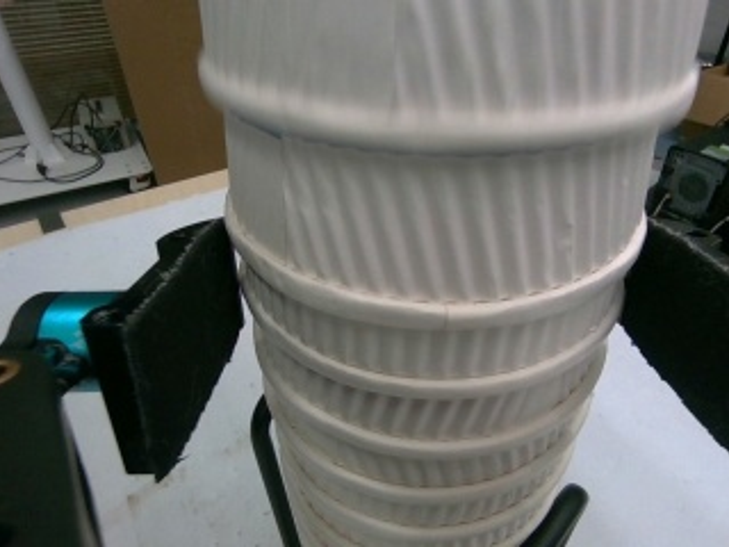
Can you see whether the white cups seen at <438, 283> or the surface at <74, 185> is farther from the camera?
The surface at <74, 185>.
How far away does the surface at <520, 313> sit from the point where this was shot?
Approx. 6.3 cm.
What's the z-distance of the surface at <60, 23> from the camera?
Approx. 188.0 cm.
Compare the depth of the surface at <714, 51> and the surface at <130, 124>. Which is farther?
The surface at <714, 51>.
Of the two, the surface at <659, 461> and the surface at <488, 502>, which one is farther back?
The surface at <659, 461>.
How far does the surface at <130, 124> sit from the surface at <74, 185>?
Approx. 39.0 cm.
